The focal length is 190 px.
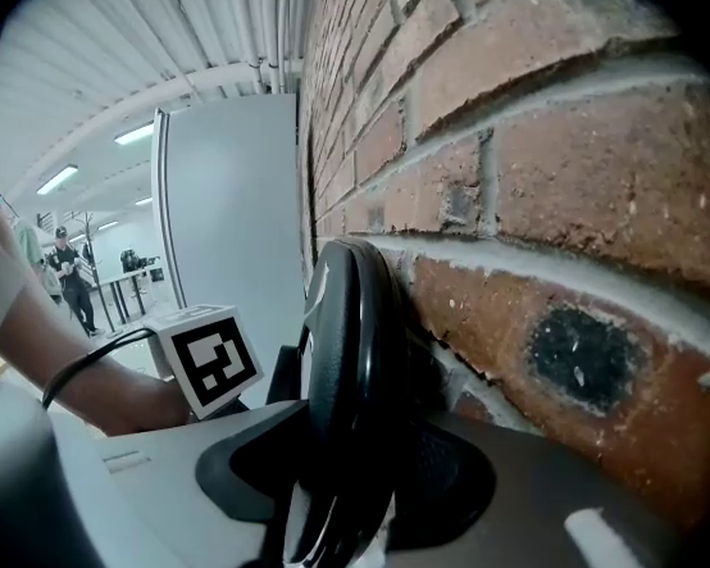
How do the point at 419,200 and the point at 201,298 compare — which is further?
the point at 201,298

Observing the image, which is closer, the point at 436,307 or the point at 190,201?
the point at 436,307

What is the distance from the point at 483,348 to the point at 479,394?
0.074 ft

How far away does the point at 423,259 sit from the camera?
0.380 feet

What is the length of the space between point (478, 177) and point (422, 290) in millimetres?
69

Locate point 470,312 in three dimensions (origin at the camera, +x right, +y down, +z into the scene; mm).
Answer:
(53, 12, 81)

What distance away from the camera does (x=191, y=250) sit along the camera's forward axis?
580 millimetres

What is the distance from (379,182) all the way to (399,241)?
0.06 m

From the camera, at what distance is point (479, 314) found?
0.251ft

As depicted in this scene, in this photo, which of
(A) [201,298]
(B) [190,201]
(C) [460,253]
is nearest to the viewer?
(C) [460,253]

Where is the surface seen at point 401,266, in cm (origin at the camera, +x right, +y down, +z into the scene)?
(3.4, -1.3, 14.1)

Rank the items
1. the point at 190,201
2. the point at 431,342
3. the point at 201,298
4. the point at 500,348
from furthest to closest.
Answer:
the point at 201,298 → the point at 190,201 → the point at 431,342 → the point at 500,348

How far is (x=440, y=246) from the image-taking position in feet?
0.34

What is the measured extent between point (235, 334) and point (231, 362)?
22mm

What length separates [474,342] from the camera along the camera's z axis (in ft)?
0.26

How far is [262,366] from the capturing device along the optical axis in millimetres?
763

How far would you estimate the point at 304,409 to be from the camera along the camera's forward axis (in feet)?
0.27

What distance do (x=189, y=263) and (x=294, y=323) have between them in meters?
0.47

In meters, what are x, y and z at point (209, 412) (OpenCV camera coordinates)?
(-0.096, 0.082, 0.092)

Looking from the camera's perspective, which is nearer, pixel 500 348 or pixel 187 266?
pixel 500 348

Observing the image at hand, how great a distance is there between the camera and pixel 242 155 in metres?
0.57

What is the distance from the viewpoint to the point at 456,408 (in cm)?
8.5

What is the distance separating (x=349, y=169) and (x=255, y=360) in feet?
0.85
